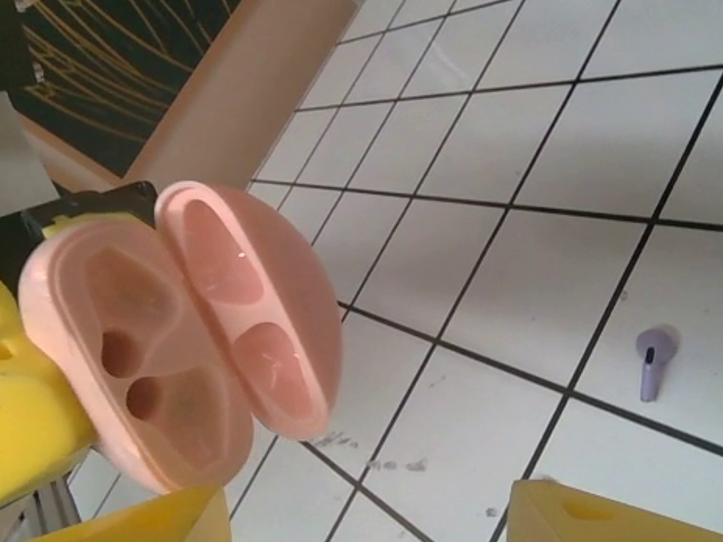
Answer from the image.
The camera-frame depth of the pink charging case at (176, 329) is 104 millimeters.
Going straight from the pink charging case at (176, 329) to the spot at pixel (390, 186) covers 421 millimeters.
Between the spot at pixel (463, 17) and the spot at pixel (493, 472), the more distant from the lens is the spot at pixel (463, 17).
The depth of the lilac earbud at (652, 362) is 271 millimeters.
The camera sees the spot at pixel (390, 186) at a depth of 514 millimeters.
